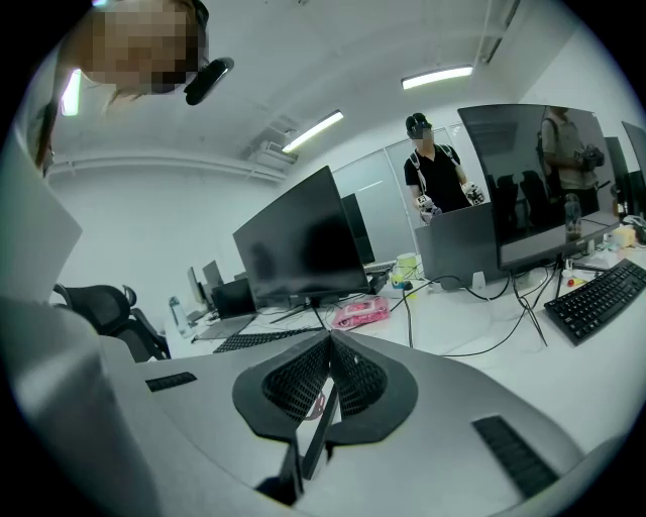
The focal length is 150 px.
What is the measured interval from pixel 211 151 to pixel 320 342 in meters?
3.641

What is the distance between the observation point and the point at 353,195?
2.278 feet

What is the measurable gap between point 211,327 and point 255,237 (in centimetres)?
61.9

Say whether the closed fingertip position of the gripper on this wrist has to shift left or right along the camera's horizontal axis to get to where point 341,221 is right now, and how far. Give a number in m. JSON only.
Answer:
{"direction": "right", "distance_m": 0.037}

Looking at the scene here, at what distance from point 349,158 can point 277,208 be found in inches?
111.18

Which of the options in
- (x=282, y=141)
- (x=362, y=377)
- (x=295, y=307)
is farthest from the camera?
(x=282, y=141)

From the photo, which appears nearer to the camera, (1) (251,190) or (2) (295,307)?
(2) (295,307)

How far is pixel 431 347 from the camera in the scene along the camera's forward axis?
250mm

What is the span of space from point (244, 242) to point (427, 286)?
30.58 inches

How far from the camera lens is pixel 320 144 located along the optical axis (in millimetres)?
2802

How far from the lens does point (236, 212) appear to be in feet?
8.292

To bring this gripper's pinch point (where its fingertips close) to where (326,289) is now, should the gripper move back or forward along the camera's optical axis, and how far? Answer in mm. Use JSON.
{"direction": "forward", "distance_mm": 369}

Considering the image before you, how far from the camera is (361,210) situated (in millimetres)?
2807

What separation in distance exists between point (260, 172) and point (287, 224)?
3.046 m

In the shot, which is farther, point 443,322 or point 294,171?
point 294,171

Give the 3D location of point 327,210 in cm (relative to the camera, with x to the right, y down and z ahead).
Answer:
(-0.7, -12.3, 39.5)

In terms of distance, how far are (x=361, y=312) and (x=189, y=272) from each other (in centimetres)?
148.4

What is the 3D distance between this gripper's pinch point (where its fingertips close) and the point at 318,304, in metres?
0.570

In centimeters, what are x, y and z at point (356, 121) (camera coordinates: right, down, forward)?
(51.3, -259.8, 233.8)

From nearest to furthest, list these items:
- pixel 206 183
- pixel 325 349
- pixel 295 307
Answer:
pixel 325 349 → pixel 295 307 → pixel 206 183

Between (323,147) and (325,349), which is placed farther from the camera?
(323,147)

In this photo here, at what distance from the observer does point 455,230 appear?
35.7cm

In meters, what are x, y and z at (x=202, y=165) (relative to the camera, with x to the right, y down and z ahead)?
(-1.954, -1.402, 1.711)

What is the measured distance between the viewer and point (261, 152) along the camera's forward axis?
8.097 feet

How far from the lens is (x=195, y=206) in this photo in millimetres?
1890

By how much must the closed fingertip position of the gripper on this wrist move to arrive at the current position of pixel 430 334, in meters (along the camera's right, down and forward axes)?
(0.233, 0.123, 0.178)

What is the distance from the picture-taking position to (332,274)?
44.7 cm
